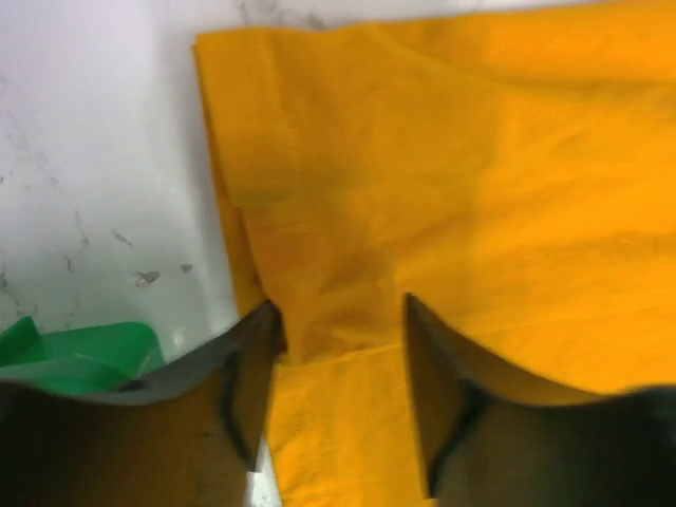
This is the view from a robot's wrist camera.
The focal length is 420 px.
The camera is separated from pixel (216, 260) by 6.1 inches.
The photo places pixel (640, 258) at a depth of 6.8 inches.
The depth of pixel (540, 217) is 6.4 inches.
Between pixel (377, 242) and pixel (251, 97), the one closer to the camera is pixel (251, 97).
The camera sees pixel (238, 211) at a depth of 5.9 inches.
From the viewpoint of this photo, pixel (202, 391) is 3.0 inches away.
